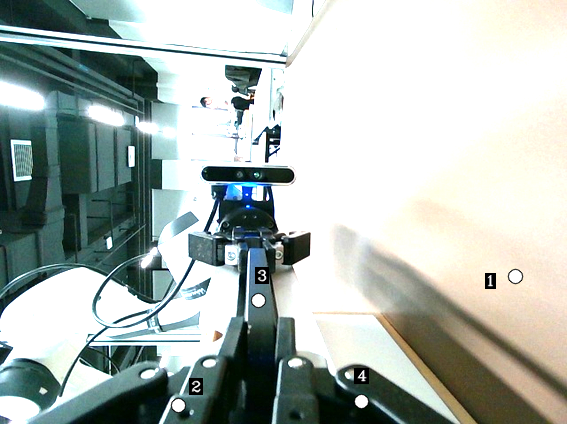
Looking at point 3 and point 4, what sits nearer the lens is point 4.
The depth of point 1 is 22.3 centimeters.
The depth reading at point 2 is 9.1 centimeters.
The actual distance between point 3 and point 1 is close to 17.3 centimeters.
